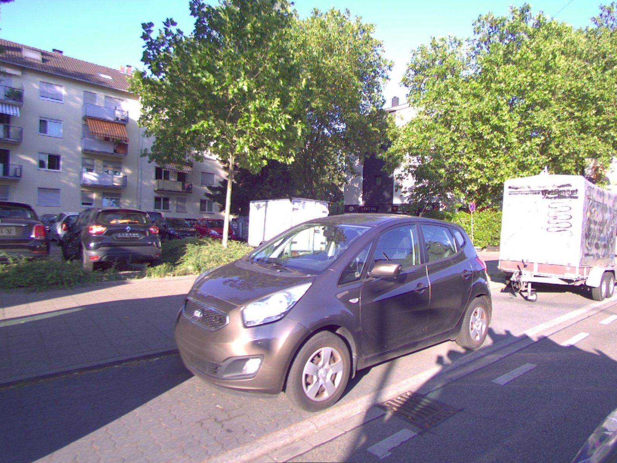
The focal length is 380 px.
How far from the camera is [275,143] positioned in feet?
30.6

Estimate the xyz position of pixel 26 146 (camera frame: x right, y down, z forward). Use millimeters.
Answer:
(-22374, -6504, 30539)

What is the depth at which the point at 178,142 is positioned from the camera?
2968 cm

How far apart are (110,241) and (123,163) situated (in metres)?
30.0

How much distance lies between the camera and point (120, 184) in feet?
115

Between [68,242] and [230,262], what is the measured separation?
27.8 feet

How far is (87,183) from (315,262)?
34535 mm

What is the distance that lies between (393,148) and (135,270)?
18722mm

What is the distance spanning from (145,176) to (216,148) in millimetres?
28655

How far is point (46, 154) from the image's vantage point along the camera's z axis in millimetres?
35144

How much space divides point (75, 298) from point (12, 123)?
3188cm

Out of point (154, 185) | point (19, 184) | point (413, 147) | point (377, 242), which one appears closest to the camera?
point (377, 242)

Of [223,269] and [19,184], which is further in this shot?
[19,184]

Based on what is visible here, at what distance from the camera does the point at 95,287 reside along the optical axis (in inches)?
280

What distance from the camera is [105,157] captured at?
34.2m

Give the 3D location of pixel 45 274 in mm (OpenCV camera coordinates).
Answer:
(-4665, 741, 6846)

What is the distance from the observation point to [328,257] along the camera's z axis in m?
3.63

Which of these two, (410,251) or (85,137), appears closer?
(410,251)

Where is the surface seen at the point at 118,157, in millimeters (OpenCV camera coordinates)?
(-17308, -6496, 34872)

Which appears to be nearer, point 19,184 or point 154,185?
point 19,184

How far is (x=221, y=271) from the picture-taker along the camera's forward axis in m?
3.80

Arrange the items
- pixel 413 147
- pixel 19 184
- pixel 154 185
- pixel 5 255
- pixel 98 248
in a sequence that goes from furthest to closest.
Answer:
pixel 154 185
pixel 19 184
pixel 413 147
pixel 98 248
pixel 5 255

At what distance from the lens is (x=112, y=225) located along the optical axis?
8772 mm
